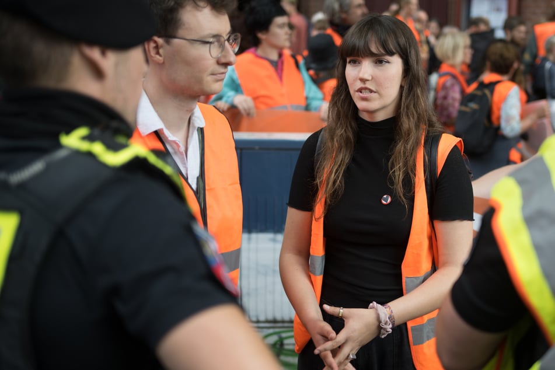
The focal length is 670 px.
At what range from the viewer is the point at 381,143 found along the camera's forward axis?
8.38 feet

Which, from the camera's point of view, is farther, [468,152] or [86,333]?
[468,152]

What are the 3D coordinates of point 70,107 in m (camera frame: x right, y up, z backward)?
(-0.35, 0.13, -1.14)

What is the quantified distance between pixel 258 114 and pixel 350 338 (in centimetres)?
309

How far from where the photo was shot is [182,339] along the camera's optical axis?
3.33 feet

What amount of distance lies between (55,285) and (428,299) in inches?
61.9

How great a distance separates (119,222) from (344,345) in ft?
4.71

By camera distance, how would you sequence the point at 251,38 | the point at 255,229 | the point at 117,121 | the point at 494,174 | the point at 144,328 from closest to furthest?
the point at 144,328
the point at 117,121
the point at 494,174
the point at 255,229
the point at 251,38

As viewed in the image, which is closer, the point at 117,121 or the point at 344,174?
the point at 117,121

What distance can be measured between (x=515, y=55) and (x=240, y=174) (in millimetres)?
3399

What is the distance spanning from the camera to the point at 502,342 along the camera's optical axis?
142 cm

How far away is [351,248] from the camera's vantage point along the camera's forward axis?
2.49 metres

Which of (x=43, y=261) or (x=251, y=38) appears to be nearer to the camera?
(x=43, y=261)

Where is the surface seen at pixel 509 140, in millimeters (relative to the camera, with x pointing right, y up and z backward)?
(2238, 424, -6457)

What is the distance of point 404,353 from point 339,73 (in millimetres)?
1132

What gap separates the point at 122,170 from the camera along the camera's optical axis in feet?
3.58

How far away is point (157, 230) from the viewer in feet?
3.47

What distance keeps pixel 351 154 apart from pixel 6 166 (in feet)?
5.29

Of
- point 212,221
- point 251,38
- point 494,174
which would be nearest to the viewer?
point 212,221

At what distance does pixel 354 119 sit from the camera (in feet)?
8.71

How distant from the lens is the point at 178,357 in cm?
102

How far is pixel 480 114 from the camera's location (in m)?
6.37

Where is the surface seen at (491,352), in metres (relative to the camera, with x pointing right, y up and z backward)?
(0.46, -0.36, -1.43)
